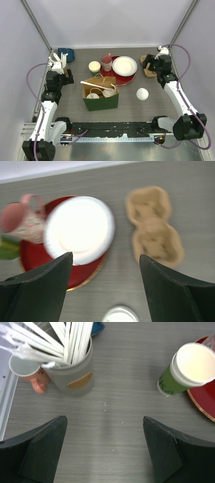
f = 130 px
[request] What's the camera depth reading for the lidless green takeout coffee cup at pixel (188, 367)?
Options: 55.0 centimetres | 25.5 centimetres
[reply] 25.5 centimetres
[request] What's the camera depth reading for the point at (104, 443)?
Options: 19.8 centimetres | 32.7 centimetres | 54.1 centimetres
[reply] 32.7 centimetres
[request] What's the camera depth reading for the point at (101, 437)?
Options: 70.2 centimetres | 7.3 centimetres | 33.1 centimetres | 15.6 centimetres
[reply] 33.1 centimetres
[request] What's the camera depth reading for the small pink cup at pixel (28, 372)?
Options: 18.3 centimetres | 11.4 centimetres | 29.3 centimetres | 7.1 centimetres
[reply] 29.3 centimetres
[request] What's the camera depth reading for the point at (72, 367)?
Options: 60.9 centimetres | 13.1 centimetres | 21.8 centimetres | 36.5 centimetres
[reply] 21.8 centimetres
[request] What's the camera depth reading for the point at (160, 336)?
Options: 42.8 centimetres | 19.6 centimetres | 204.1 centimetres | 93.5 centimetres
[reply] 42.8 centimetres
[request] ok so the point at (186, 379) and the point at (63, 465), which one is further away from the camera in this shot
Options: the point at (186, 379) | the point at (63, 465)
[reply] the point at (63, 465)
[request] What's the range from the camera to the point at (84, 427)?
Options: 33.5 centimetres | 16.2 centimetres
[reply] 33.5 centimetres
